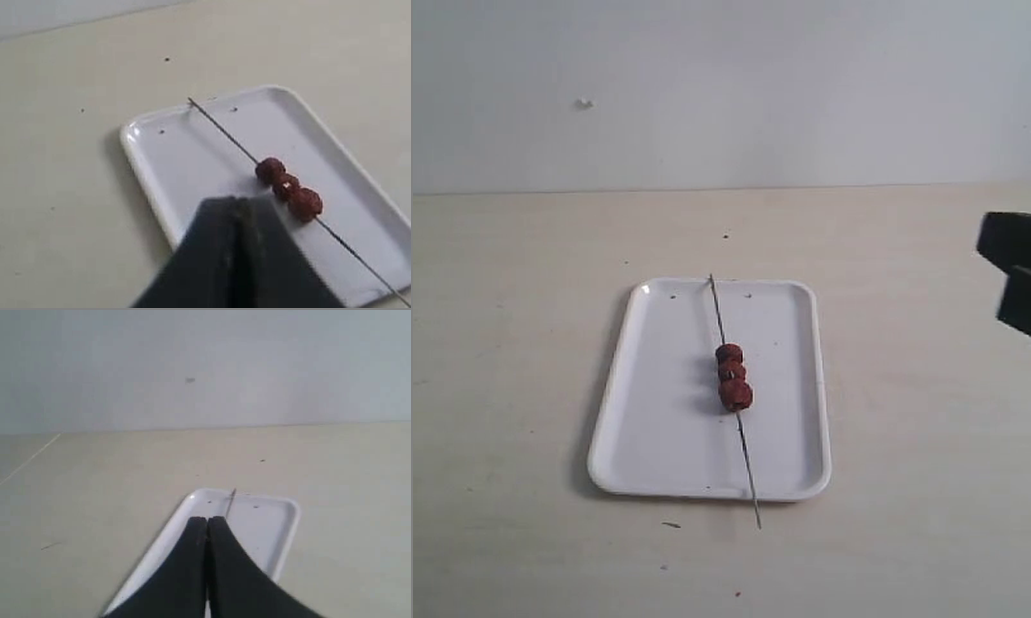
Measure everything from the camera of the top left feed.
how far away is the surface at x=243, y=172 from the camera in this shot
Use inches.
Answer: about 22.7 inches
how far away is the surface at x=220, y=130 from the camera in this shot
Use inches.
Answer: about 24.3 inches
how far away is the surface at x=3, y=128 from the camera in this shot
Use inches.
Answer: about 24.0 inches
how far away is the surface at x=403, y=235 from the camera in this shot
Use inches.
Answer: about 20.8 inches
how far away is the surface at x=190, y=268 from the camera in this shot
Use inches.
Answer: about 3.6 inches
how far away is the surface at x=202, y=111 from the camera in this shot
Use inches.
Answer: about 24.8 inches
